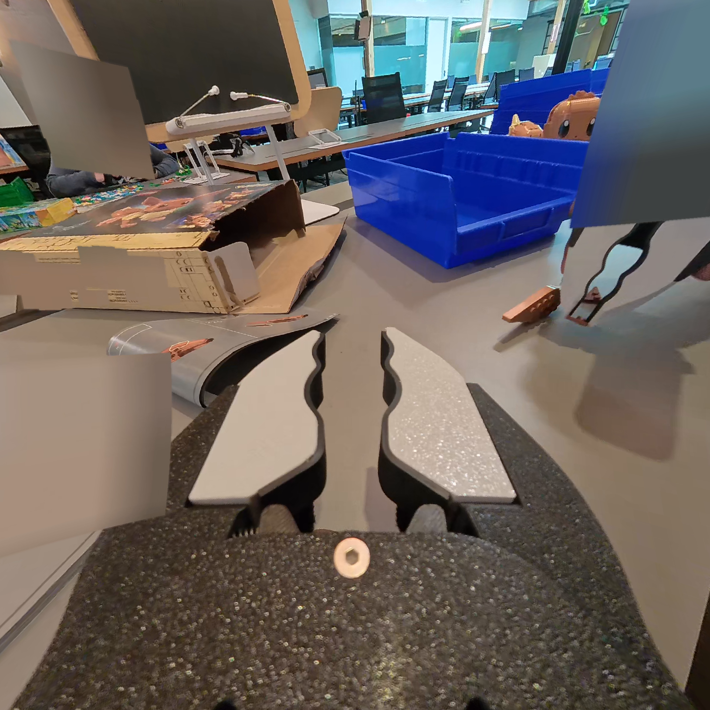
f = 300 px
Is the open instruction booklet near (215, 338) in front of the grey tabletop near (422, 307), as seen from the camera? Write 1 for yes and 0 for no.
1
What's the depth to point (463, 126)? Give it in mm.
Around 2659 millimetres.
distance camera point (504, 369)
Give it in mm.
It's about 234 millimetres away.
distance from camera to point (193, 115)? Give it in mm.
458 millimetres from the camera.
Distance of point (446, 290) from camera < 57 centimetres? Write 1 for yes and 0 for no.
1
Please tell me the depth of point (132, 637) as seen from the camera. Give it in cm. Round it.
4 centimetres, roughly.
